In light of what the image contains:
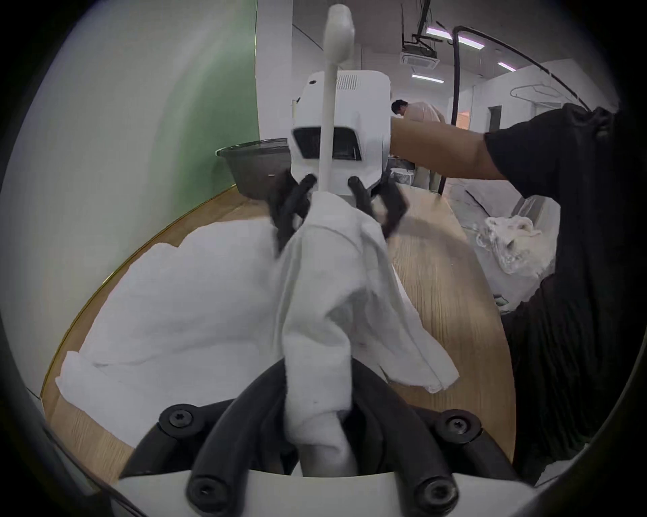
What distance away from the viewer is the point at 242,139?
1.983 feet

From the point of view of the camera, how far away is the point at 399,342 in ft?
0.492

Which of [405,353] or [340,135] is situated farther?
[405,353]

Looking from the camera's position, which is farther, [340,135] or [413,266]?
[413,266]

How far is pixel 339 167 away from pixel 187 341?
0.734 ft

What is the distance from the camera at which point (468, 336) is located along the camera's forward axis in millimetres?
188

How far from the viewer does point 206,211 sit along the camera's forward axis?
1.533 feet

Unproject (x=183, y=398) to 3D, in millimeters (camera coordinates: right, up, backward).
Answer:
(-136, -135, -120)

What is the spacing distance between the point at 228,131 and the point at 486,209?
12.132ft

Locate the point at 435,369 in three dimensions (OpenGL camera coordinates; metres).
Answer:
(0.105, -0.103, -0.140)

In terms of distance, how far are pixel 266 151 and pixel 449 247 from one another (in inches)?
17.74

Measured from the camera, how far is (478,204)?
9.048ft

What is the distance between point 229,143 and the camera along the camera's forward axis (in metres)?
0.550

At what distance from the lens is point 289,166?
421 mm

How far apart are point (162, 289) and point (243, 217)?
27.1 centimetres

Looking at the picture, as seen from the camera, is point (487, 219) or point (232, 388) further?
point (487, 219)

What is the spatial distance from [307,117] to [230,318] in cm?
19.4

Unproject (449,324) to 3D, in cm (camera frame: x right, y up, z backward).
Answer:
(16.3, -8.5, -20.6)

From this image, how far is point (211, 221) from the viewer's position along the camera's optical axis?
417 millimetres

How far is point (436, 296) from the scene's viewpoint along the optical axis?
9.62 inches

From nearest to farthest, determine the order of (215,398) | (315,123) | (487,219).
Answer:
(315,123)
(215,398)
(487,219)

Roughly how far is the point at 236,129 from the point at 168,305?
669mm

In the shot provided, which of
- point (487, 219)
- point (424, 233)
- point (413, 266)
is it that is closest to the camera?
point (413, 266)
